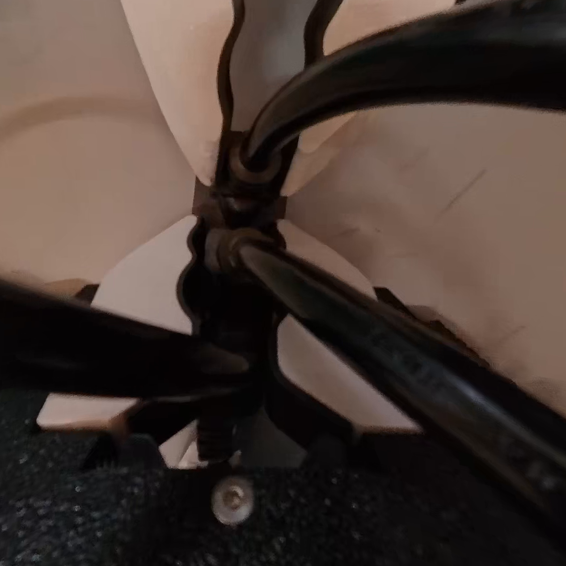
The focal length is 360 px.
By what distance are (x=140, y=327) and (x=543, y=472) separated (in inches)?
1.99

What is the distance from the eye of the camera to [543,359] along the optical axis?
0.689 feet

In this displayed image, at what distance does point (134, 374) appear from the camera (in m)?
0.050

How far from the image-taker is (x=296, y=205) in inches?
6.85

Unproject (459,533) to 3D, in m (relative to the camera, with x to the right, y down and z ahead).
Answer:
(0.022, 0.031, 0.053)

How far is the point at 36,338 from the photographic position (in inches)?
1.43

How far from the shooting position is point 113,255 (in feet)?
0.520

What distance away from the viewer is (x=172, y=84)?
0.252 ft

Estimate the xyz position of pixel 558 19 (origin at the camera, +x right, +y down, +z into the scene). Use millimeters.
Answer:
(23, -23, 32)

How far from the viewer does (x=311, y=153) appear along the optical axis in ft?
0.300

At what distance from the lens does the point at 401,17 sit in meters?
0.072

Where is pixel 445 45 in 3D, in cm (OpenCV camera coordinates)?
(1.7, -2.5, 3.9)

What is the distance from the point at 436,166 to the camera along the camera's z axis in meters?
0.186
